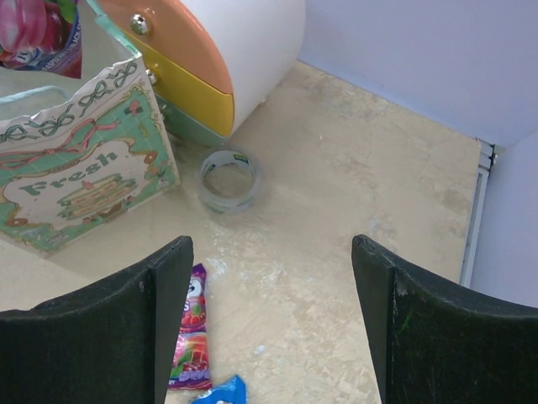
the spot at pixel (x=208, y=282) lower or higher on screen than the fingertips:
lower
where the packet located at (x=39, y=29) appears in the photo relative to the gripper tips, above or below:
above
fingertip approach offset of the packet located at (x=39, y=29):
18.8 centimetres
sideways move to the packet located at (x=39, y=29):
18.4 centimetres to the left
